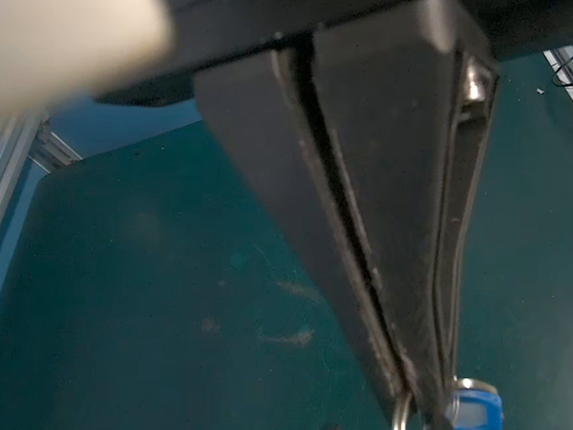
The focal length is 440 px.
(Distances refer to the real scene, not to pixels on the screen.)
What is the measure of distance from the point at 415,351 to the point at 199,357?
398 mm

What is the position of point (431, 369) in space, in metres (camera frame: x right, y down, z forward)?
(0.031, 0.030, 0.090)

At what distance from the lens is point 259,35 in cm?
7.5

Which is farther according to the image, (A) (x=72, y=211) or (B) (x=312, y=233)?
(A) (x=72, y=211)

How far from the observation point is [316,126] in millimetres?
83

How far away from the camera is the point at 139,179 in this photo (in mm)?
631

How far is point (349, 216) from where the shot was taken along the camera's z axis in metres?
0.09

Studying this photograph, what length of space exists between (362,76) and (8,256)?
66.2 centimetres

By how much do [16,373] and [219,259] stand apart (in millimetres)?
234

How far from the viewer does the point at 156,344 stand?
1.607 ft

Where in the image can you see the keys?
[475,422]

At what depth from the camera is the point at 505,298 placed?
36.1 centimetres

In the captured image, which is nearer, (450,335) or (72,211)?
(450,335)

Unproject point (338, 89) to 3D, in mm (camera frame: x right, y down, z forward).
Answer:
(9, -19, 73)

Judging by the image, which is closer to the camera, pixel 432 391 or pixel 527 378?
pixel 432 391

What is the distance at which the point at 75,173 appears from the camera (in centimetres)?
69.0

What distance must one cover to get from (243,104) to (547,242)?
0.38 metres

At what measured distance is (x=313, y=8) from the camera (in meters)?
0.07
